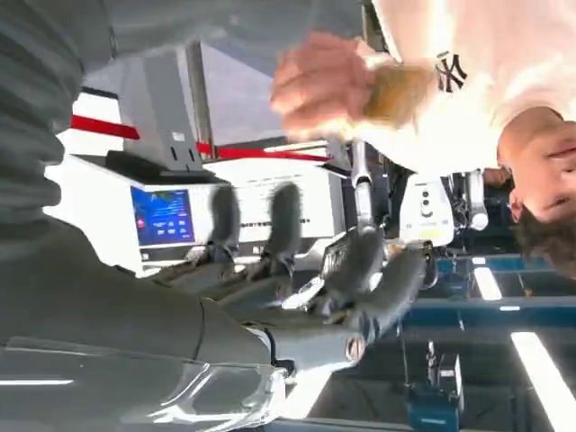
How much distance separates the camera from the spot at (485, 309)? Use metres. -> roughly 3.521 metres
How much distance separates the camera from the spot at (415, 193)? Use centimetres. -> roughly 184.1 centimetres
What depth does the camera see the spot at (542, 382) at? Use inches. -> roughly 93.9 inches
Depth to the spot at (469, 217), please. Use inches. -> roughly 75.2 inches
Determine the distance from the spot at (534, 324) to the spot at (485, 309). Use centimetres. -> roughly 50.0 centimetres
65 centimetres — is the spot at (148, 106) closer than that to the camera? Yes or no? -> no
